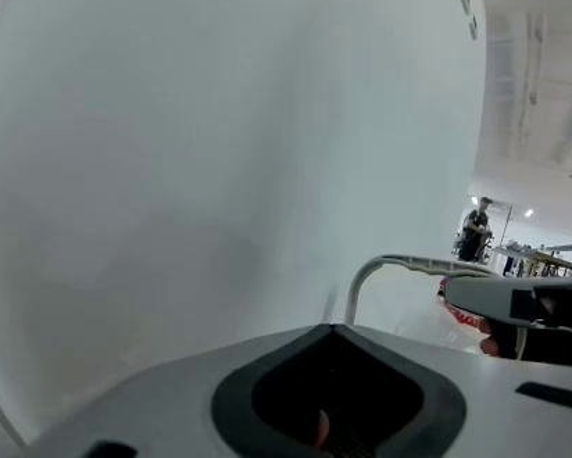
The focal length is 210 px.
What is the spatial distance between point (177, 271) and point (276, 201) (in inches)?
3.68

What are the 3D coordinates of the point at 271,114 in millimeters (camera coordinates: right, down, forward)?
(-14, -88, 151)

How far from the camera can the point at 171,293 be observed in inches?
5.72

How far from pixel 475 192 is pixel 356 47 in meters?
6.620

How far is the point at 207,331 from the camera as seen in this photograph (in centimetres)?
17.0

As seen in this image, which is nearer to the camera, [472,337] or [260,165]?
[260,165]

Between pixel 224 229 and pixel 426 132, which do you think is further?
pixel 426 132

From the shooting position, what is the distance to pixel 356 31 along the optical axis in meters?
0.162

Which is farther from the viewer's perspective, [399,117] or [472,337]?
[472,337]

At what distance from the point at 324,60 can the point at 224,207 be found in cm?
15.8

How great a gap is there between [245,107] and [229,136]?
24 millimetres

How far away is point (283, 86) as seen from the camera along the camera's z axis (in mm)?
149

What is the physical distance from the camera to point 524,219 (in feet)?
10.475

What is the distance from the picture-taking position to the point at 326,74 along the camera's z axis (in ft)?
0.539

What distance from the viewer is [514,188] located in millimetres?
3241

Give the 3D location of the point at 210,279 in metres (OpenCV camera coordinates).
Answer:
(-0.059, 0.039, 0.161)

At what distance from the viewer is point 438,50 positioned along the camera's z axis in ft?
0.883
